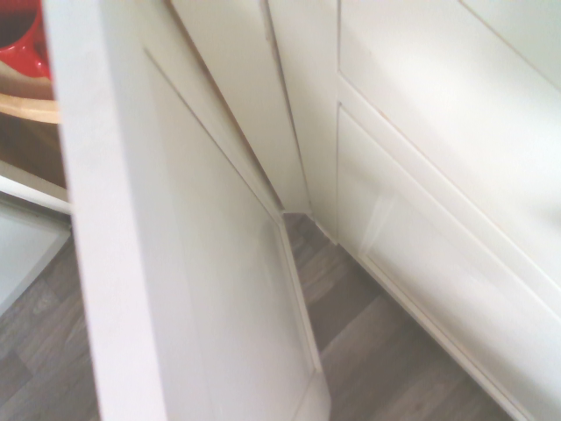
The camera is separated from the floor @ column 377, row 352 by 91.6 centimetres.
The picture puts point column 47, row 155 at a depth of 89.5 centimetres.
Of point column 520, row 198 and point column 470, row 403, the one farther from the camera is point column 470, row 403.
Point column 63, row 286 has a depth from the camera of 100.0 centimetres.
In camera coordinates, point column 50, row 143 has a depth of 88.8 centimetres.
